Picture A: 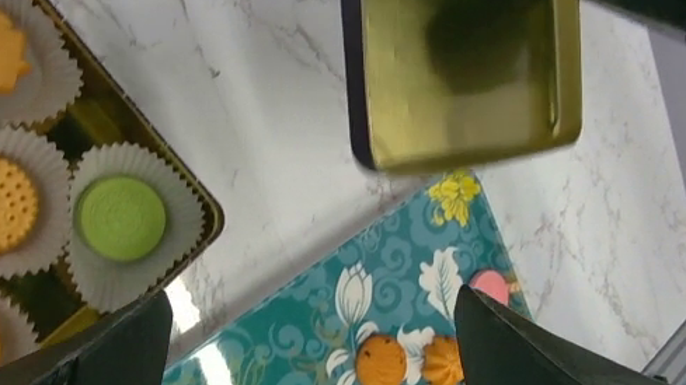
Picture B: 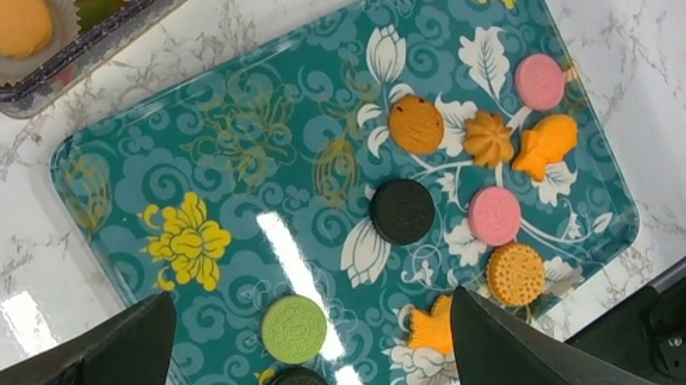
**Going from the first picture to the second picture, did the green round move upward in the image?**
No

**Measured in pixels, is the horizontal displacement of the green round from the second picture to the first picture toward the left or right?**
Left

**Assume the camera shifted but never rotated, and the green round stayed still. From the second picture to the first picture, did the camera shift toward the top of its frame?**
No

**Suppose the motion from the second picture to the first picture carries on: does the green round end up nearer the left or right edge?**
Left

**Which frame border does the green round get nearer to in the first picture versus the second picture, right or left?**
Left

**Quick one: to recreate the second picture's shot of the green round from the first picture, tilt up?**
Yes

